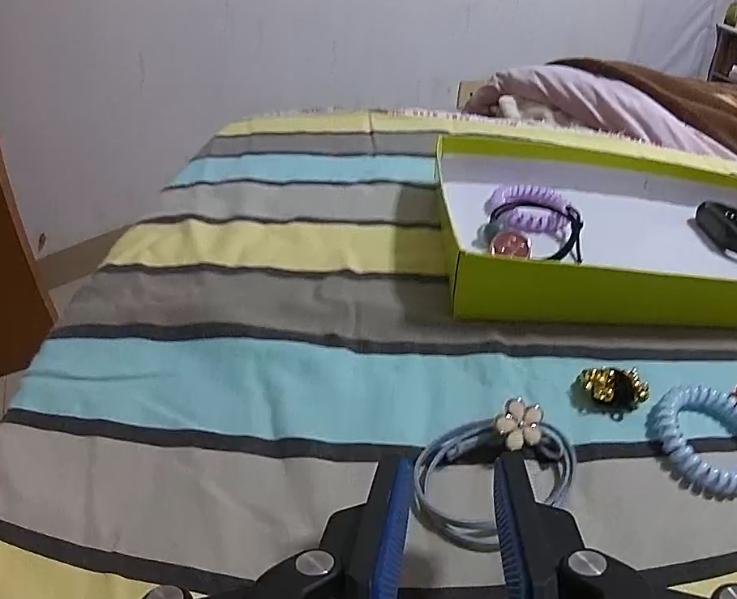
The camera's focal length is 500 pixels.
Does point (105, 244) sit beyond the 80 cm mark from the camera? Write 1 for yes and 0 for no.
1
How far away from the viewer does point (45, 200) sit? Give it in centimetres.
104.9 cm
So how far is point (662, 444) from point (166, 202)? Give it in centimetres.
31.5 cm
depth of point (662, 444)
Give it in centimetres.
16.0 cm
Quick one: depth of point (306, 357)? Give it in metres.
0.200 m
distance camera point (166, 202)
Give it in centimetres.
31.3 cm
